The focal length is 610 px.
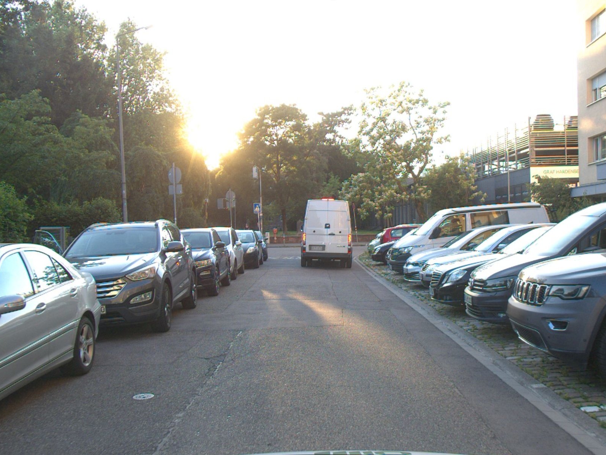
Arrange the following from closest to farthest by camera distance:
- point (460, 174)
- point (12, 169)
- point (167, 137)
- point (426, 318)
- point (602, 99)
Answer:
point (426, 318) < point (12, 169) < point (602, 99) < point (167, 137) < point (460, 174)

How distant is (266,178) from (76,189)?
40.9m

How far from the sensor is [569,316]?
5678 millimetres

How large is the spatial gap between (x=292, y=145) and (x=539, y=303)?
62.6 meters

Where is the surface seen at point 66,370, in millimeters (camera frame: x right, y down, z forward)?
(-2510, 1446, 6628)

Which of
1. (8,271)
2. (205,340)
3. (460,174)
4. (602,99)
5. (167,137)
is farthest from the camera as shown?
(460,174)

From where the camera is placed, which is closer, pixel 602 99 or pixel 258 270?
pixel 258 270

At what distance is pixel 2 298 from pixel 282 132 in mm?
66068

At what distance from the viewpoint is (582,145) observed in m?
30.6

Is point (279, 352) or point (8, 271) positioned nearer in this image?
point (8, 271)

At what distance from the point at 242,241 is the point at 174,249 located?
454 inches

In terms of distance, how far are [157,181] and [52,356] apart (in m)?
25.8

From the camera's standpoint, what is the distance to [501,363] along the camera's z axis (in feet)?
23.4

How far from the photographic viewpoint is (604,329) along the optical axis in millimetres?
5608

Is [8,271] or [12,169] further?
[12,169]

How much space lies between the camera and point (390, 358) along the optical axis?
282 inches

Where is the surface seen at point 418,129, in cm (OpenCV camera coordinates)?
(919, -743, 4829)

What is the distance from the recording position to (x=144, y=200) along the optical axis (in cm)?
3000

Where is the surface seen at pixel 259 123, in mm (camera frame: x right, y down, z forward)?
(-4945, -11305, 70222)

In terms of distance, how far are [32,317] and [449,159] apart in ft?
161

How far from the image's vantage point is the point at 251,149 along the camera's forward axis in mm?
67592

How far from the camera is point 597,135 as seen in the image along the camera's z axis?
2943 cm

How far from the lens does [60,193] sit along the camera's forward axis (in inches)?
1157
